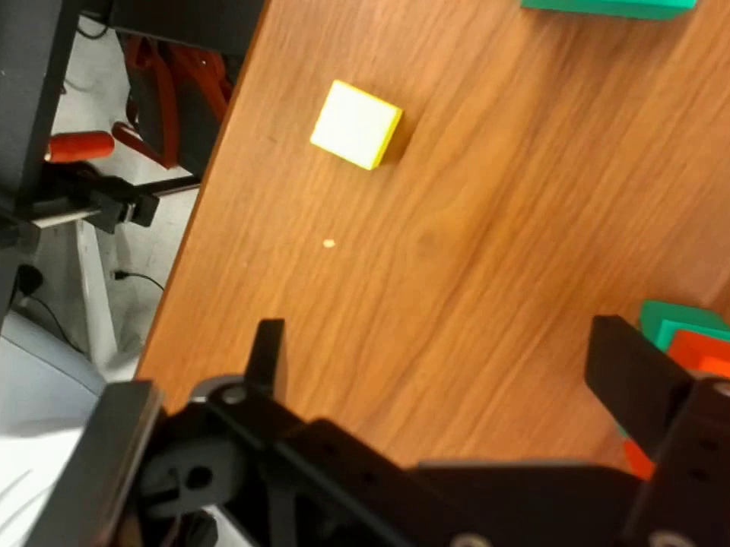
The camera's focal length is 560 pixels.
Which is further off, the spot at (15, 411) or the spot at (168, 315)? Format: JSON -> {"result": "spot at (15, 411)"}
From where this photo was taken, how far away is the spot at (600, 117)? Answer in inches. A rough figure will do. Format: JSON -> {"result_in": 10}
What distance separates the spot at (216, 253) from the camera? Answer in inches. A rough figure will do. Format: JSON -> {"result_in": 12}
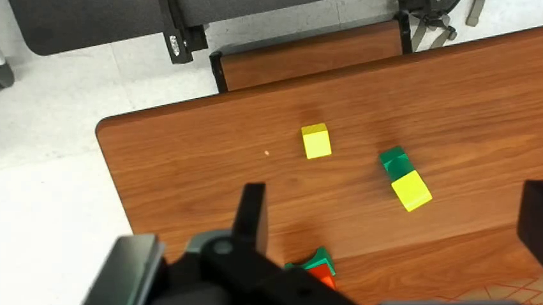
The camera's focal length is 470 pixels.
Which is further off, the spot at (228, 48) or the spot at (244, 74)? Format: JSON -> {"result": "spot at (228, 48)"}
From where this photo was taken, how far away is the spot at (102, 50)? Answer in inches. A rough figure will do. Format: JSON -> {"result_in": 52}
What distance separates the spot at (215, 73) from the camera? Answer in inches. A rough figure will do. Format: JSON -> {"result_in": 52}
